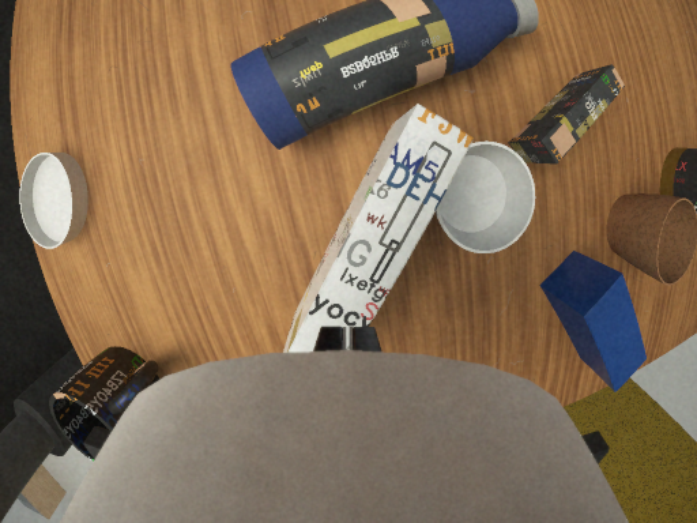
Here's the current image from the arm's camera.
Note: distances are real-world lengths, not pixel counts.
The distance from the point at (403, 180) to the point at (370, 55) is 5cm.
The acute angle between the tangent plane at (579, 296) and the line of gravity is 0°.
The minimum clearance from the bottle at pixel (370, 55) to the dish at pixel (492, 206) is 3cm.
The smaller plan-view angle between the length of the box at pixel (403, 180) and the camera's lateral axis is 63°.
